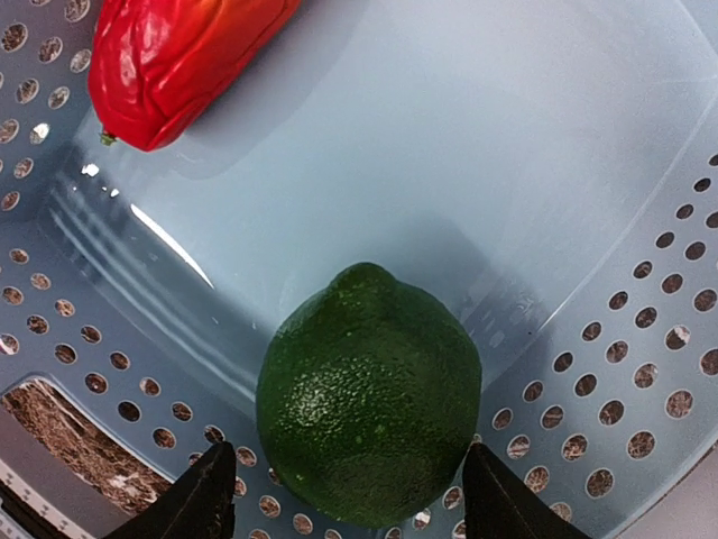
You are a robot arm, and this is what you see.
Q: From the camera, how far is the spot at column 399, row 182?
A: 12cm
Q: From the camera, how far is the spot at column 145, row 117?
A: 9cm
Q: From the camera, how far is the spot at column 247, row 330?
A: 14cm
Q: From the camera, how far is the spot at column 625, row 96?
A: 11cm
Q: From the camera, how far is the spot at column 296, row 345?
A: 9cm
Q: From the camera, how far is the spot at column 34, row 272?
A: 11cm
